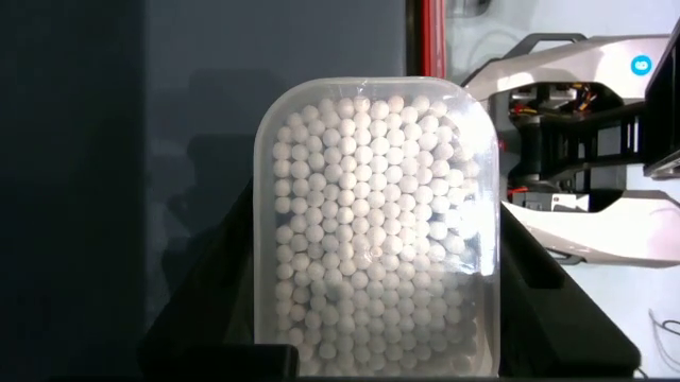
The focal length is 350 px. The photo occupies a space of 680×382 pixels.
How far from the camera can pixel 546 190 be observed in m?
0.86

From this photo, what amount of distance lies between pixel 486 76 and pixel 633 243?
0.51 metres

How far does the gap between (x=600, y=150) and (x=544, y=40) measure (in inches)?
12.62

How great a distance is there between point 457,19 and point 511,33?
166 millimetres

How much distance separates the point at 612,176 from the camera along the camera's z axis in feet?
2.77

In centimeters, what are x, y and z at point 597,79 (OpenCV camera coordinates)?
(60.2, -27.7, 80.4)

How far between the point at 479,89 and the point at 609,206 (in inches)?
15.76

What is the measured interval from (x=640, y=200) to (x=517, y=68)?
407mm

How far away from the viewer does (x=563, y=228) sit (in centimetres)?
80.5

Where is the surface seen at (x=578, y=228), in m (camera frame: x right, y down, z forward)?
(0.555, 0.070, 0.801)

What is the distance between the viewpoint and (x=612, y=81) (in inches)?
31.37

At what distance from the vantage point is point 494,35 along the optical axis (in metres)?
1.01

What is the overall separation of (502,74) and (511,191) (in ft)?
0.93

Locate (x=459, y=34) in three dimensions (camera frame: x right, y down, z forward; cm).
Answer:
(35.0, -47.3, 100.2)

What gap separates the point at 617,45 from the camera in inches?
31.01

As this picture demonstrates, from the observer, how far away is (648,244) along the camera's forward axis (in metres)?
0.79

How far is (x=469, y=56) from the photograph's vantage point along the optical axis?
39.70 inches

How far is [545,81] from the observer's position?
0.81 metres
